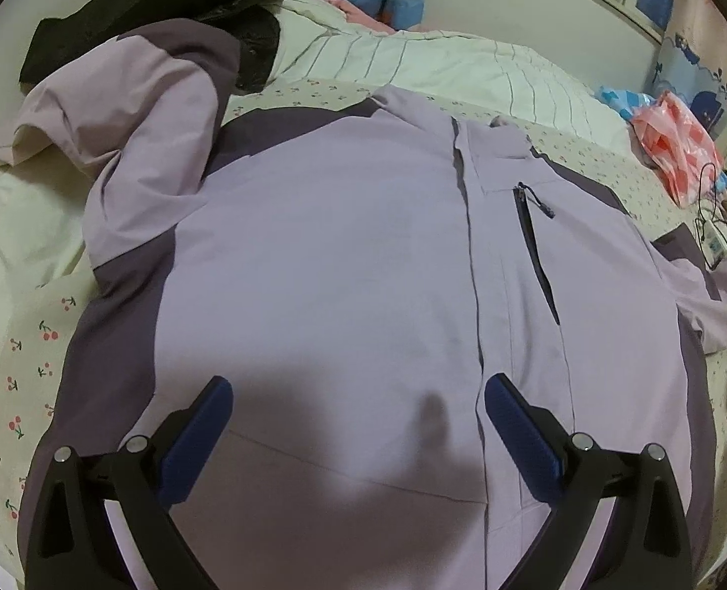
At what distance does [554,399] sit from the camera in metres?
0.139

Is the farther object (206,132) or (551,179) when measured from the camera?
(551,179)

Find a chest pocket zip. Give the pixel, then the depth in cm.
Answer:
(531,239), 20.4 cm

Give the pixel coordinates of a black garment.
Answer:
(157, 15)

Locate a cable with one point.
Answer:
(700, 203)

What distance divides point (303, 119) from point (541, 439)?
293mm

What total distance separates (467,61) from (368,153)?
1.620 ft

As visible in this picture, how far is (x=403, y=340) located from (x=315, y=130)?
0.658 feet

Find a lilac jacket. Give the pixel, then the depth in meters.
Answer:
(337, 259), 0.173 meters

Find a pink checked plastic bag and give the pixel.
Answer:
(676,154)

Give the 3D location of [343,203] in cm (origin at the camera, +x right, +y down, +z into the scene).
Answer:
(-1.3, -6.1, 19.7)

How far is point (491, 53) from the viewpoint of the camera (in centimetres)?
51.3

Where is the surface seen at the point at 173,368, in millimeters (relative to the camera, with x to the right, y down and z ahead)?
(-93, 36, 127)

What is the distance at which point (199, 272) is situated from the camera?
0.157 meters

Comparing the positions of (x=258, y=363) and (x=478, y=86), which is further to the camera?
(x=478, y=86)

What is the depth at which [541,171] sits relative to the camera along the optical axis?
0.256m

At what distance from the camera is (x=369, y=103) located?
26.4 centimetres

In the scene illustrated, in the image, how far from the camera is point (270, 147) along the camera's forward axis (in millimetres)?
228

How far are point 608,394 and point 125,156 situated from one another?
1.187ft

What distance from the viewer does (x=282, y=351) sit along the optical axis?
5.54 inches

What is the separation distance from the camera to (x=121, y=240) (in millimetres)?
137

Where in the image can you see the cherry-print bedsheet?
[22, 359]

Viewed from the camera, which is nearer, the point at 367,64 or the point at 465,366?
the point at 465,366
